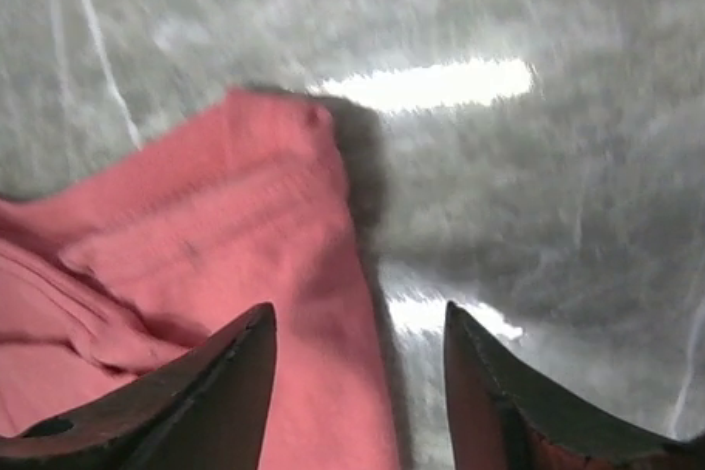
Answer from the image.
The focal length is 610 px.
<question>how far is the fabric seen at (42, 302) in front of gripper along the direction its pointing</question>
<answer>About 0.039 m.</answer>
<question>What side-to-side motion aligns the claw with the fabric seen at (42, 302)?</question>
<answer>0.114 m to the left.</answer>
